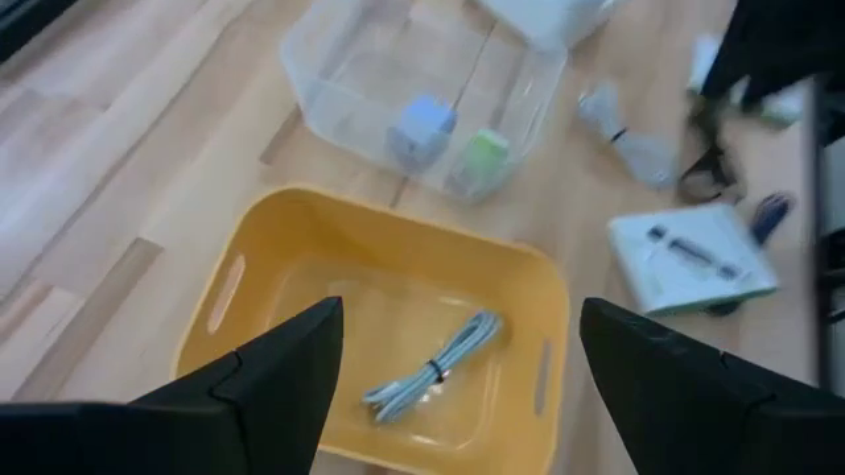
Could you estimate how far the yellow bin @ [264, 264] is from the fingertips of the gripper?
21.7 centimeters.
